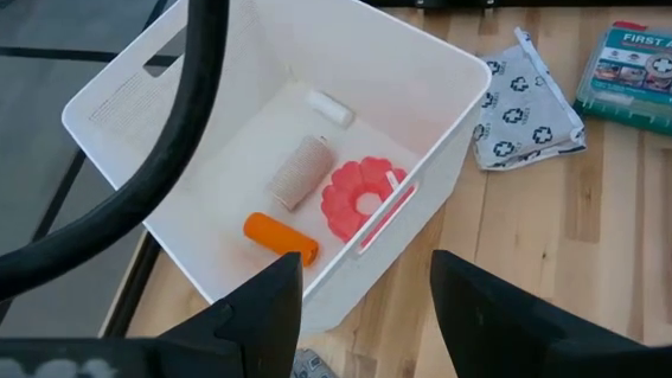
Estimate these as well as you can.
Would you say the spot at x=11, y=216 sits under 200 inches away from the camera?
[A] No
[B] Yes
B
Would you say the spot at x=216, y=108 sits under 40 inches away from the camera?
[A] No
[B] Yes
B
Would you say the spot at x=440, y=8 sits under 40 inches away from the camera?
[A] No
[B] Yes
B
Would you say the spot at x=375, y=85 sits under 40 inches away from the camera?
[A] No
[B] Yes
B
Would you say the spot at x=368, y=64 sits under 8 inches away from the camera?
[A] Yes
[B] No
B
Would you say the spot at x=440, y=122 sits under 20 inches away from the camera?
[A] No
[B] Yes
B
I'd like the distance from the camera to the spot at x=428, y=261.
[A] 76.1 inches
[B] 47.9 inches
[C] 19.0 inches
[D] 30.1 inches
C
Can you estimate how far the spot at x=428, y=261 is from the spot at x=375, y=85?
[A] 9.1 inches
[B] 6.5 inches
A
